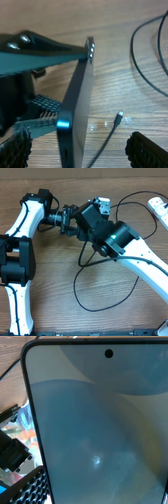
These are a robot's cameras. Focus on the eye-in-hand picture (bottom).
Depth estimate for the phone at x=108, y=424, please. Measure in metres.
0.073m

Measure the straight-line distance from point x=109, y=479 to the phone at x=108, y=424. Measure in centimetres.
3.4cm

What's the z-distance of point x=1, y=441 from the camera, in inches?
19.5in

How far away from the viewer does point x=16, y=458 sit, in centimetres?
47.1cm

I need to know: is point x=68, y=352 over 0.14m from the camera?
no

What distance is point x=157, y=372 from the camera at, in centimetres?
6.0cm

